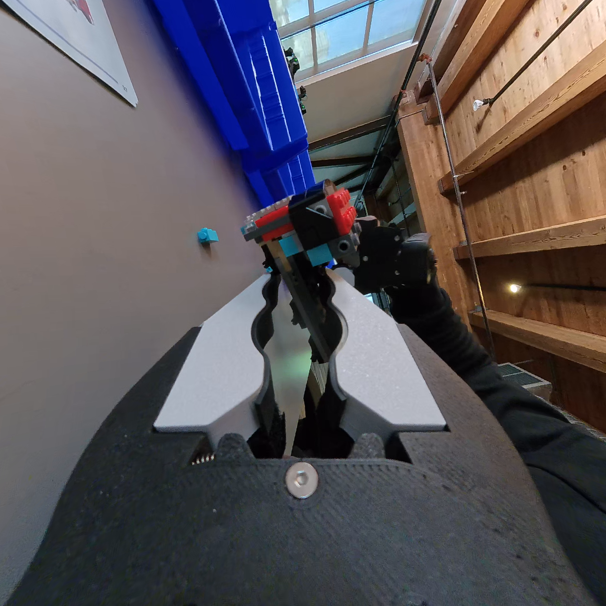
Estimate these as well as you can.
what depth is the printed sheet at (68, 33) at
The image puts the printed sheet at (68, 33) at a depth of 0.12 metres.
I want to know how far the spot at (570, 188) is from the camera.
From the viewpoint of this photo, the spot at (570, 188) is 2.71 metres away.
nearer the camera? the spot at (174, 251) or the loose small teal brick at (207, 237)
Measured from the camera, the closer of the spot at (174, 251) and the loose small teal brick at (207, 237) is the spot at (174, 251).
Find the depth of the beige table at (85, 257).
The range from the camera to the beige table at (85, 257) is 0.10 metres.
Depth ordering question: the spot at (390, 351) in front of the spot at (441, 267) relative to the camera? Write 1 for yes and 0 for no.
1
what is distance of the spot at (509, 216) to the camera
From the look of it, the spot at (509, 216) is 3.62 metres from the camera.
